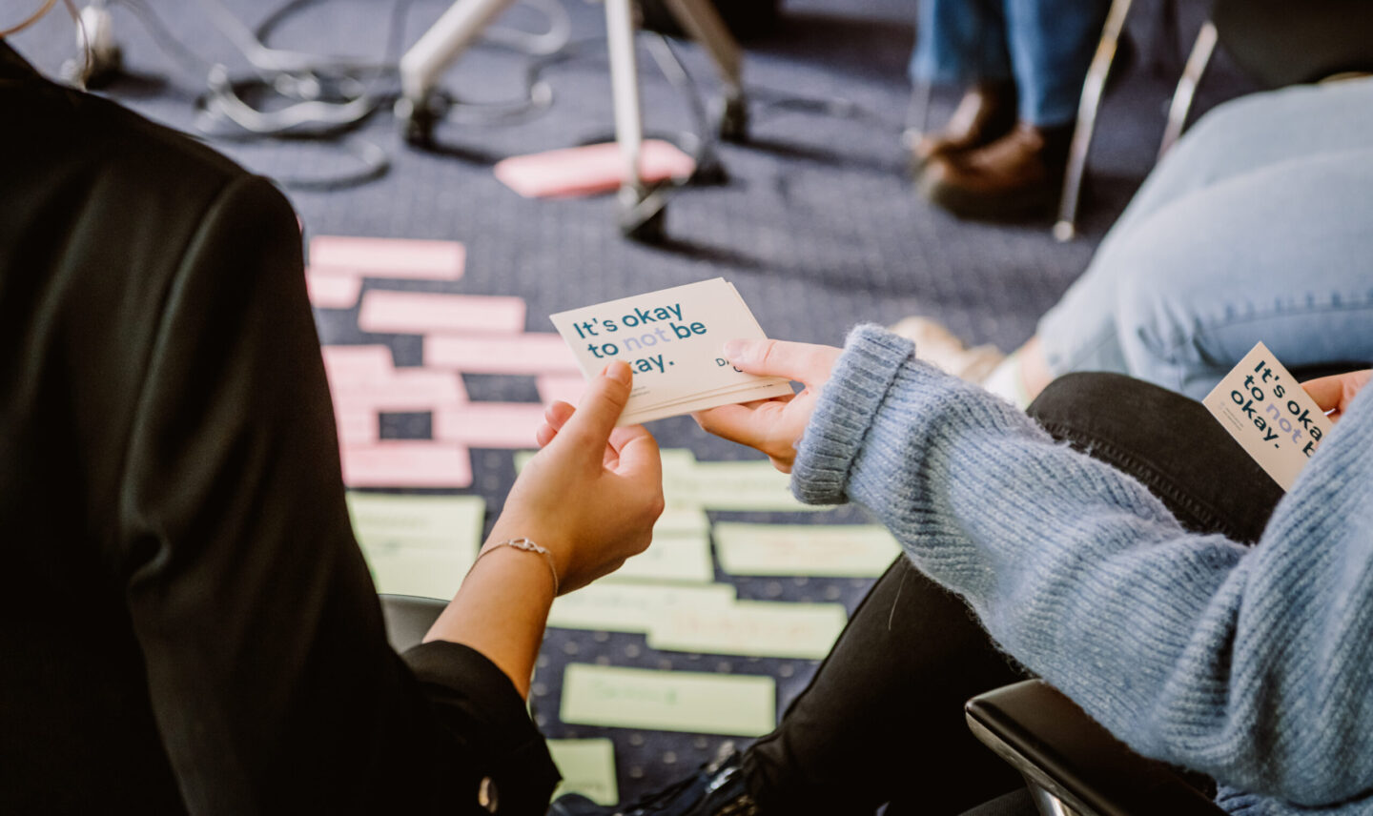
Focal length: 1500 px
the ribbed sweater cuff measured length ... 10.2 centimeters
the printed card with text at pixel <671, 349> span ... 14.0 centimeters
nearer of the brown leather shoe at pixel <1001, 174> and the ribbed sweater cuff ... The ribbed sweater cuff
the brown leather shoe at pixel <1001, 174> physical width ... 10.8 centimeters
the printed card with text at pixel <671, 349> range from camera ... 86.0 centimeters
